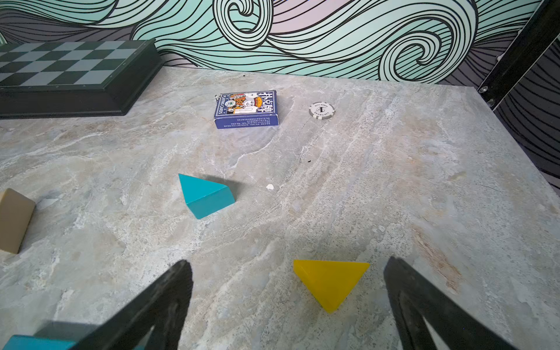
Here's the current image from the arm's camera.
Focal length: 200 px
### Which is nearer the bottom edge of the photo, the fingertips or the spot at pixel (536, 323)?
The spot at pixel (536, 323) is closer to the bottom edge than the fingertips.

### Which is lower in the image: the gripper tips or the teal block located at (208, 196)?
The gripper tips are lower in the image.

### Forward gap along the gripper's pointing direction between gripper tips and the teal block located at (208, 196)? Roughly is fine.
4 inches.

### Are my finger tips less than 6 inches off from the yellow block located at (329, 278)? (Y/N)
Y.

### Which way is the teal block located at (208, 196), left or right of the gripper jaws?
Left.

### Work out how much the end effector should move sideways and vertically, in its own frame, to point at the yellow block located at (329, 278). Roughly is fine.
1 inch right, 2 inches down.

